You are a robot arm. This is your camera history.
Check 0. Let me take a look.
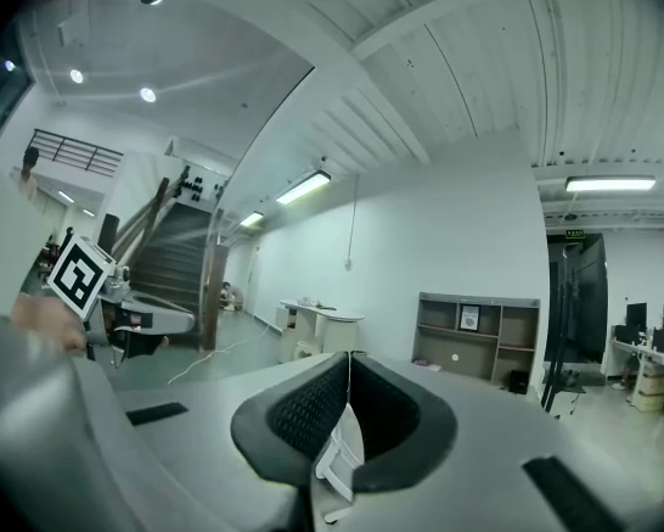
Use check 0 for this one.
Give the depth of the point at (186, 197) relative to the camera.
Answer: ~4.11 m
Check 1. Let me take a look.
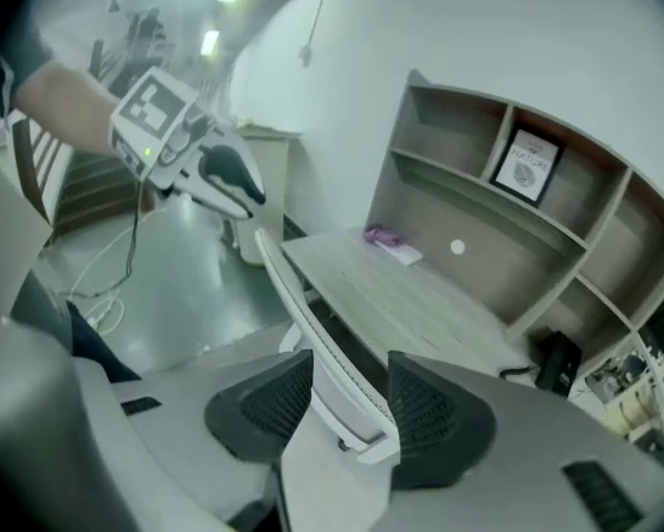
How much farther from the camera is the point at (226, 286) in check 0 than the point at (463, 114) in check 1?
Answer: 4.39 m
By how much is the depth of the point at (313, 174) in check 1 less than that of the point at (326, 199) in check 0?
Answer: 1.78 m
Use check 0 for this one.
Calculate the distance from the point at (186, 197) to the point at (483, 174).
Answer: ~6.10 m
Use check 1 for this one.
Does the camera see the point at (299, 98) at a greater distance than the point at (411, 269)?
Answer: yes
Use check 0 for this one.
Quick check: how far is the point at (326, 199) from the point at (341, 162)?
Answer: ~0.75 m
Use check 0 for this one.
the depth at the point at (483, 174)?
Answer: ~1.19 m
